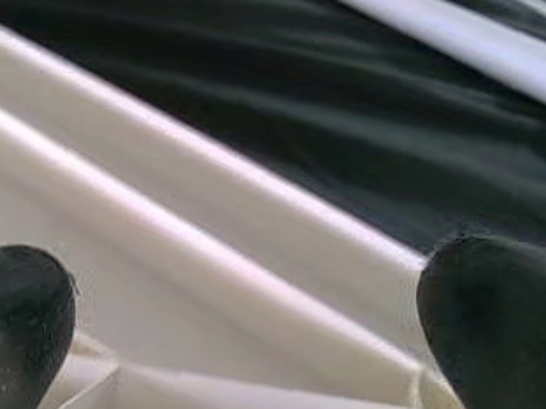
[request] I'd like the distance from the camera to the surface at 276,343.
[reply] 258 millimeters
[request] Estimate depth: the surface at 129,220.
[reply] 290 millimeters
[request] Depth reading at the surface at 322,337?
[reply] 254 millimeters
